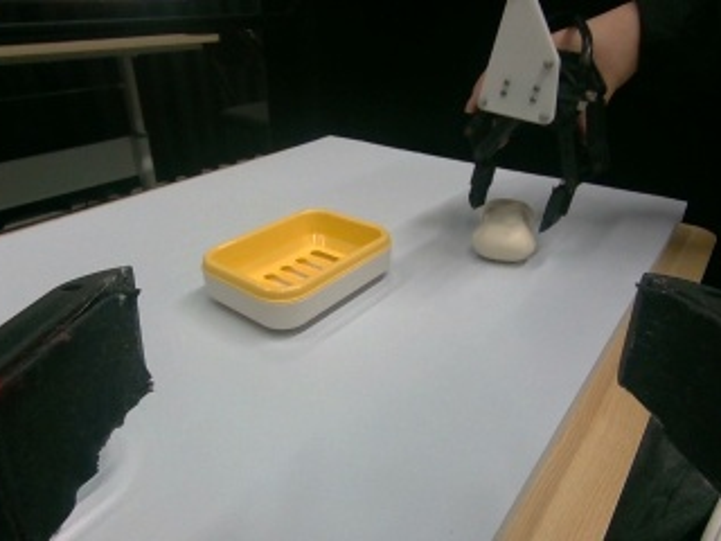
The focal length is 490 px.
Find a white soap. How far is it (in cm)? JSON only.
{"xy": [505, 237], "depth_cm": 39.7}
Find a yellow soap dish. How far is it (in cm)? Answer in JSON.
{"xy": [287, 269], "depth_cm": 38.6}
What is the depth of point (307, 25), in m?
1.158
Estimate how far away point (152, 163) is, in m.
1.626
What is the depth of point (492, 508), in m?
0.209
